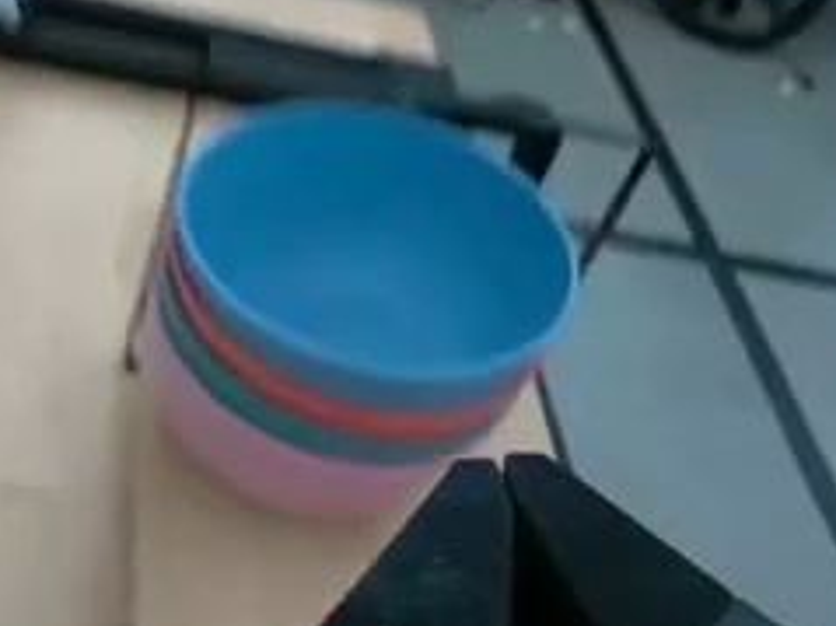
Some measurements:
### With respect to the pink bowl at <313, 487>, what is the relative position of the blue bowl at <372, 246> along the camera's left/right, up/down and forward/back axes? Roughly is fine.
1 inch to the right, 4 inches up, 3 inches forward

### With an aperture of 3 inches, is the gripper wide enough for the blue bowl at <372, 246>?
No

